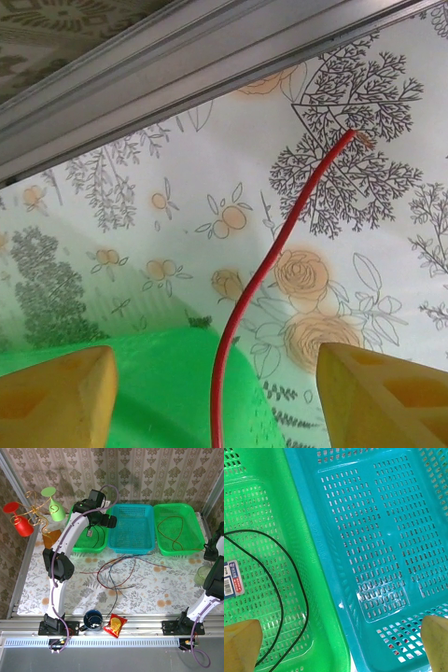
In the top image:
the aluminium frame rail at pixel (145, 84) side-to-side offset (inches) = left: 1.4
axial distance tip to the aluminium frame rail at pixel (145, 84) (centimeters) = 12.9
